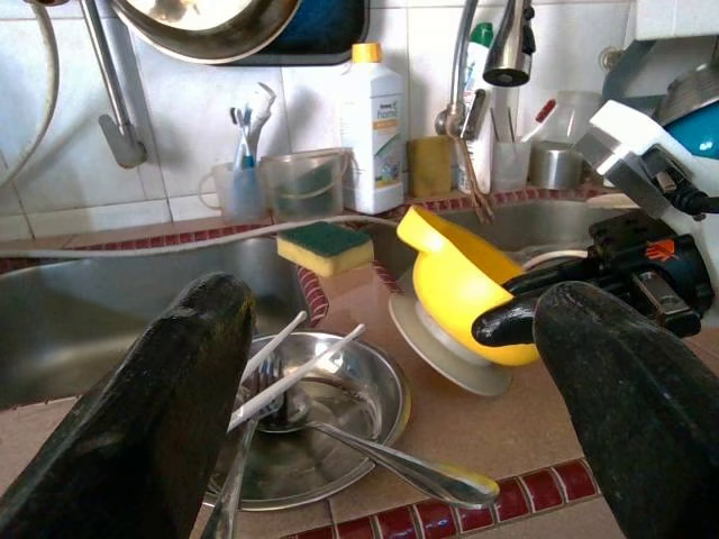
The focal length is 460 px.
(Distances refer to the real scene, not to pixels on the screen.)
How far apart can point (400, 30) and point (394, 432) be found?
1.941 ft

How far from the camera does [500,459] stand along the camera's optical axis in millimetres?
247

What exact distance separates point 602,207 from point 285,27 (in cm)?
47.6

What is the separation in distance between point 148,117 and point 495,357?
22.09 inches

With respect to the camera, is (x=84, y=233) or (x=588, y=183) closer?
(x=84, y=233)

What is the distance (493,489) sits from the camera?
0.181 meters

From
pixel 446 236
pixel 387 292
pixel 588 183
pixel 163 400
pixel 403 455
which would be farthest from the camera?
pixel 588 183

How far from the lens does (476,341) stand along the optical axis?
24.7 centimetres

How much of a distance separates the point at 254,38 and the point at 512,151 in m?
0.403

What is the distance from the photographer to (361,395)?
0.943ft

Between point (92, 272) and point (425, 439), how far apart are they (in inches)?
19.80

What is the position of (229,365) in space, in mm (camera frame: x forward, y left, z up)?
(86, 25, -19)

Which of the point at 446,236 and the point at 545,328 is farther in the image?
the point at 446,236

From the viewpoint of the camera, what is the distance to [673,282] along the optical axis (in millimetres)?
202

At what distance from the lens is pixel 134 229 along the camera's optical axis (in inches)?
25.15

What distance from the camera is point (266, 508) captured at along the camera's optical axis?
210 mm

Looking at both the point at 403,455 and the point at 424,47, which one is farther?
the point at 424,47

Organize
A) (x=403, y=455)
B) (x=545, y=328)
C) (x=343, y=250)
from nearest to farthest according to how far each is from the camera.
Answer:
(x=545, y=328) < (x=403, y=455) < (x=343, y=250)

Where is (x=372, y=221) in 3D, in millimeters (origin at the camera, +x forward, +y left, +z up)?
(623, -13, 62)

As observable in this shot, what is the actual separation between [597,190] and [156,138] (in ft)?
2.154

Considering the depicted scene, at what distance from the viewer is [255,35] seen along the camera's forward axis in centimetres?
55.2

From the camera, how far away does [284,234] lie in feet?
1.669

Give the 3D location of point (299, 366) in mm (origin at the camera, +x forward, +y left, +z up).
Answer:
(297, 41, -65)
